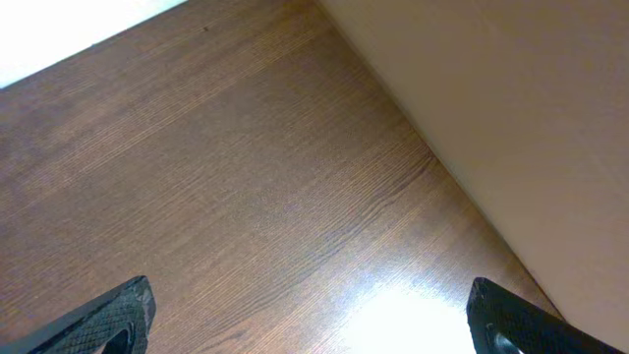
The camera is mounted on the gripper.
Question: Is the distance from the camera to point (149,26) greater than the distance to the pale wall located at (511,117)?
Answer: Yes.

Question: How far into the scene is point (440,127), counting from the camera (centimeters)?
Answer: 45.7

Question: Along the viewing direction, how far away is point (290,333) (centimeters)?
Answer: 40.1

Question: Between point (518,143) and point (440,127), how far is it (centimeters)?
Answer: 11.0

